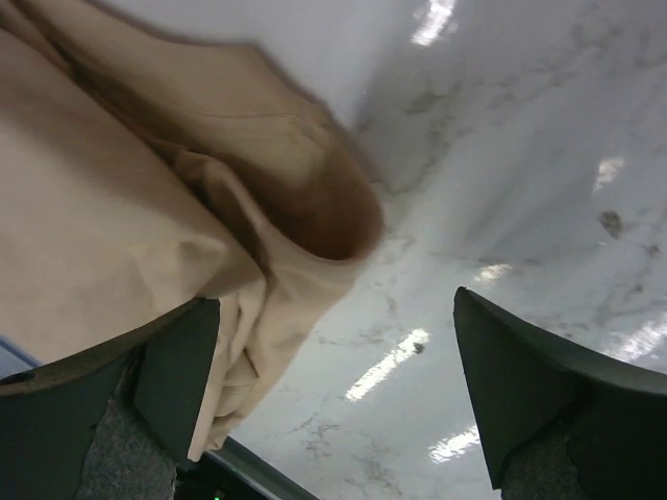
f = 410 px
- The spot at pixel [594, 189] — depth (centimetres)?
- About 12.9cm.
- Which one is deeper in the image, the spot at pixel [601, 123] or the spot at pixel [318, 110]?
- Farther: the spot at pixel [318, 110]
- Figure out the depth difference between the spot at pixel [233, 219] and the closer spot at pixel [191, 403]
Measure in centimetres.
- That's about 3.6cm.
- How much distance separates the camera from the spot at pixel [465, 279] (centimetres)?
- 16.3cm or so.
